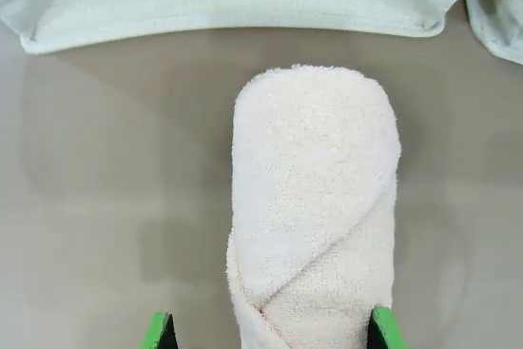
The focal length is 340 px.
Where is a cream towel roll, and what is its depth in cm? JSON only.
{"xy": [312, 246], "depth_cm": 12.9}
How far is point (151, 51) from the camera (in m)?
0.177
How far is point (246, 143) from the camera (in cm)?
13.4
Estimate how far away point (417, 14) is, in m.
0.160
